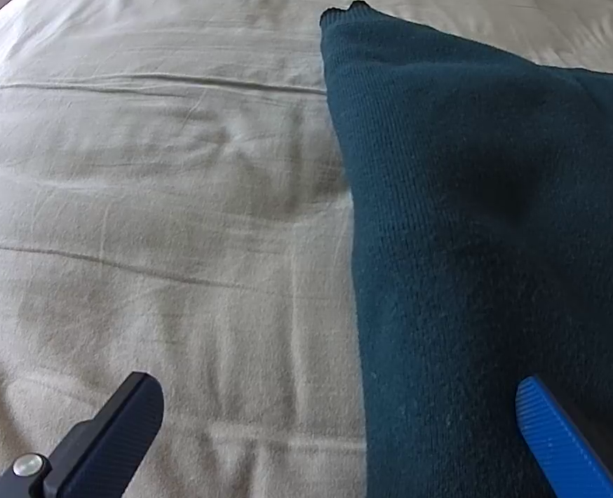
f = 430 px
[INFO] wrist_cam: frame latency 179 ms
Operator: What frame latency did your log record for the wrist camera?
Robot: The log recorded a frame latency of 179 ms.
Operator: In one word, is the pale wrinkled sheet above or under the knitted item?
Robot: Under
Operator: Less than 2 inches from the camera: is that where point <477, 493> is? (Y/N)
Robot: N
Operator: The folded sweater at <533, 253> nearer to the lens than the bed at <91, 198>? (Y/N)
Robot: Y
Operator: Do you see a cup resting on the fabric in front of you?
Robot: No, there is no cup on the fabric.
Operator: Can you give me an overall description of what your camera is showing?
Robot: I see a large dark teal knitted item lying on the right side of a pale, wrinkled fabric surface that looks like a bedsheet. The tips of my two gripper fingers show at the bottom left and bottom right, and the one on the right is bright blue.
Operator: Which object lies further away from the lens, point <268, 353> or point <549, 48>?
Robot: point <549, 48>
